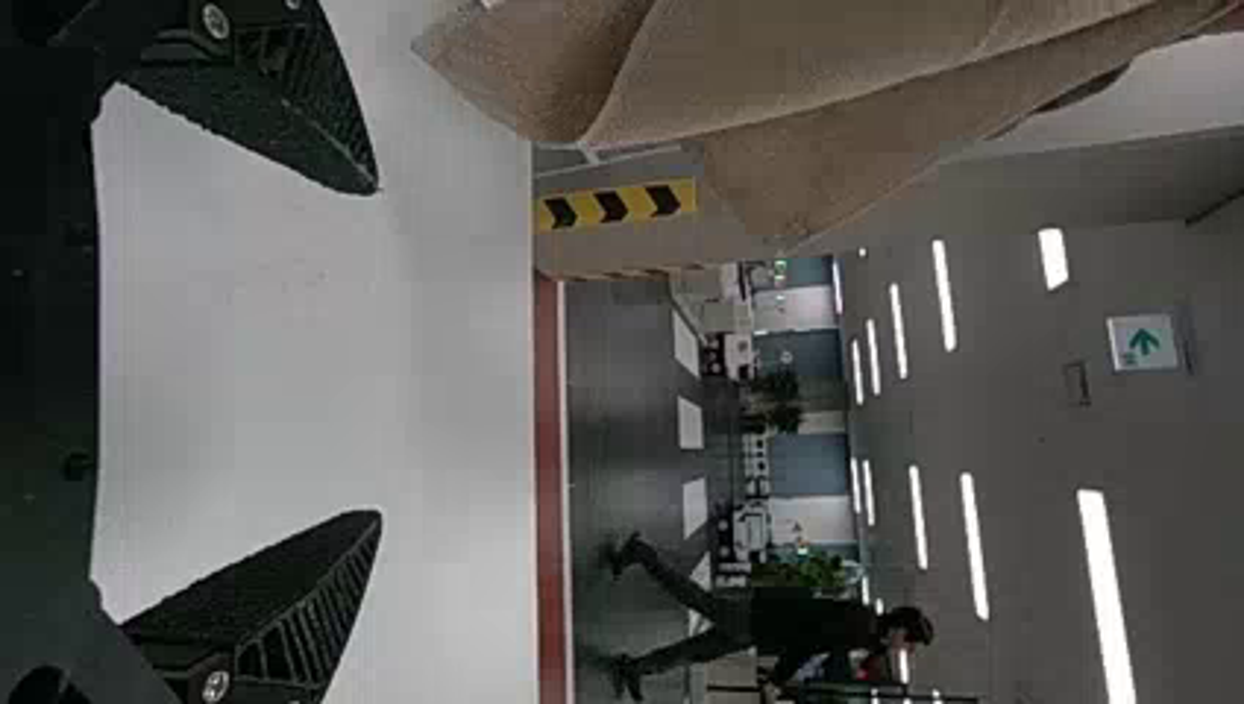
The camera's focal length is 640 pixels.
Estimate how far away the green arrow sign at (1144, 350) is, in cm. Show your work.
Physical span ≈ 24.5 cm
Edge pixels: (1140, 313), (1147, 372)
Span in pixels = sqrt((1147 - 1140)^2 + (372 - 313)^2) = 59 px
Depth = focal length * physical span / span in pixels = 640 * 24.5 / 59 = 265.8 cm
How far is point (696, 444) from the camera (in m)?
7.864
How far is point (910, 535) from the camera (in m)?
8.943
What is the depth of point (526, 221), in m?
0.594
